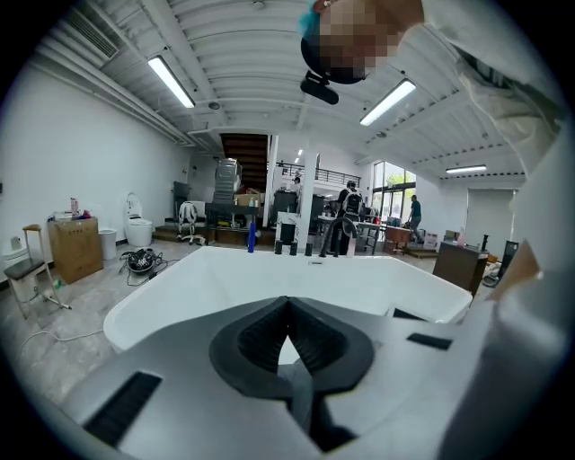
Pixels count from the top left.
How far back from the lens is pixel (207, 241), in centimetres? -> 264.1 centimetres
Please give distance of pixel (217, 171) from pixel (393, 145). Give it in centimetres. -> 458.4 centimetres
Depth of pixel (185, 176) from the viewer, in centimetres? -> 363.6 centimetres
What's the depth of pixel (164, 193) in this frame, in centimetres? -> 283.8 centimetres
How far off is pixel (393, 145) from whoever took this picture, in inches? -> 104.6 inches
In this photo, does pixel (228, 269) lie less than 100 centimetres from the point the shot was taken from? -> yes
